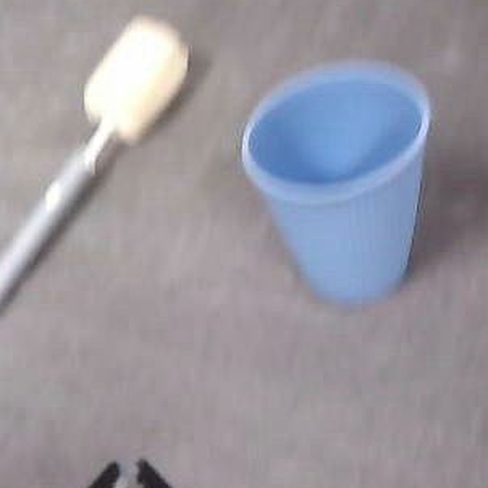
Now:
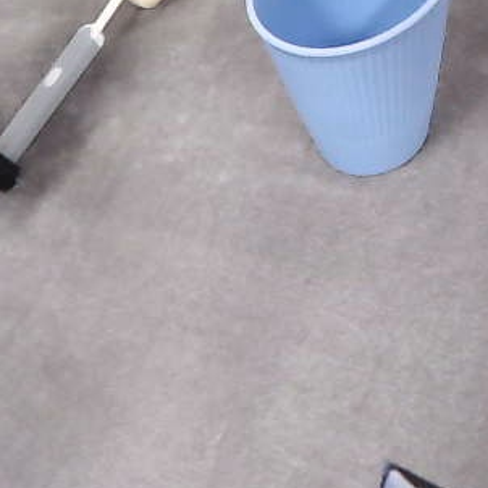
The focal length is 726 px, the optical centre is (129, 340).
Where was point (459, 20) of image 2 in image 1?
[434, 172]
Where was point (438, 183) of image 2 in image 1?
[418, 312]
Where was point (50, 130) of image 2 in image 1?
[58, 249]
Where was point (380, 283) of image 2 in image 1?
[365, 401]
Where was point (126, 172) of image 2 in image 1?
[127, 289]
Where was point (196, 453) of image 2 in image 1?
out of view
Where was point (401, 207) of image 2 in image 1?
[384, 332]
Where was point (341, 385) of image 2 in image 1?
out of view
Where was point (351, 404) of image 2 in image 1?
out of view
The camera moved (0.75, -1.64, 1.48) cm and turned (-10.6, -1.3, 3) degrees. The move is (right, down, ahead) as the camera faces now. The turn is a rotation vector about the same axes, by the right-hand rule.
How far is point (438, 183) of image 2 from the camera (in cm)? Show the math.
Match in image 1: (418, 312)
Lens distortion: small
Without the rotation = (418, 312) rotated by (10.6, 1.3, -3) degrees = (440, 158)
Disparity in y = 158 - 183 = -25 px
Pixels from centre = 158 - 340 = -182 px
Depth = (focal length · move down - pixels from centre · move ahead) / disparity = (726 · (-1.64) - (-182) · 1.48) / (-25) = (-1190.64 - (-269.36)) / (-25) = -921.28 / (-25) = 36.9 cm
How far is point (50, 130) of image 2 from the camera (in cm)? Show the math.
Match in image 1: (58, 249)
Lens distortion: small
Without the rotation = (58, 249) rotated by (10.6, 1.3, -3) degrees = (64, 112)
Disparity in y = 112 - 130 = -18 px
Pixels from centre = 112 - 340 = -228 px
Depth = (focal length · move down - pixels from centre · move ahead) / disparity = (726 · (-1.64) - (-228) · 1.48) / (-18) = (-1190.64 - (-337.44)) / (-18) = -853.2 / (-18) = 47.4 cm
